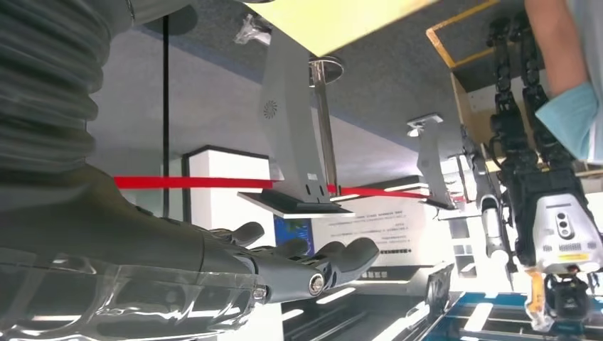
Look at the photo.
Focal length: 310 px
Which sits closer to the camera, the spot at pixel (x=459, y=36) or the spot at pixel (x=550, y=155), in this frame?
spot at pixel (x=550, y=155)
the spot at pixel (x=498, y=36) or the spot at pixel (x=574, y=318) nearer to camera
spot at pixel (x=574, y=318)
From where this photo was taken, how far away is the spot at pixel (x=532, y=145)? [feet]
5.5
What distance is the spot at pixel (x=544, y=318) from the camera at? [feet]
5.1
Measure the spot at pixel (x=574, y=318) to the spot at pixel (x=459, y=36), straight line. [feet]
5.7
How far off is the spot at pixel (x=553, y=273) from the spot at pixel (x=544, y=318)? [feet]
0.8
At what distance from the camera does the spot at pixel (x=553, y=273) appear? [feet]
5.1
